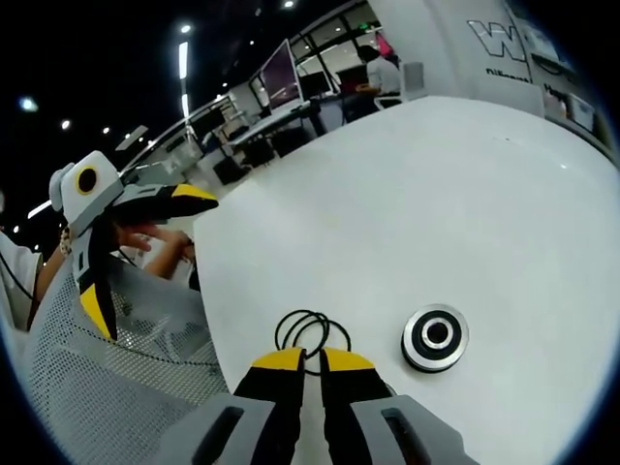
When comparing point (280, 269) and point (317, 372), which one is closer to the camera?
point (317, 372)

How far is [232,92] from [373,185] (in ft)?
19.188

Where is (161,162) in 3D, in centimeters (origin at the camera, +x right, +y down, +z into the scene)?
(-393.0, -219.3, 390.7)

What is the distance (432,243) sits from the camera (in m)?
0.162

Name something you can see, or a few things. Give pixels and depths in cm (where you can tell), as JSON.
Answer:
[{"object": "rings", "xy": [311, 328]}, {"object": "wheel", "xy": [435, 337], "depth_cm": 9.3}]

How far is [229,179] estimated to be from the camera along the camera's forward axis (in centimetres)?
341.4

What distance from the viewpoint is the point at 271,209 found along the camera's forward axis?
1.040 ft

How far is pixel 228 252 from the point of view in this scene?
0.914 feet

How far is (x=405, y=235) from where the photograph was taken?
18.0 cm

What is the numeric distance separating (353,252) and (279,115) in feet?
1.762

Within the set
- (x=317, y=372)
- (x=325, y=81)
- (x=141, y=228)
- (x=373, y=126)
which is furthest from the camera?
(x=325, y=81)

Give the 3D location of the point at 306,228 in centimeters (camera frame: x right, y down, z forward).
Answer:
(-0.8, -2.2, 24.7)

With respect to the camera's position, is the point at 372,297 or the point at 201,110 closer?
the point at 372,297

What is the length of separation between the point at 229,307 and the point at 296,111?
569 mm

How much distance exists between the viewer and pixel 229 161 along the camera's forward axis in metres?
3.267

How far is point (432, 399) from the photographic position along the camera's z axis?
0.081m

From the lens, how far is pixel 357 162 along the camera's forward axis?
13.05 inches

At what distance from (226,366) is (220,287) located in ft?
0.345
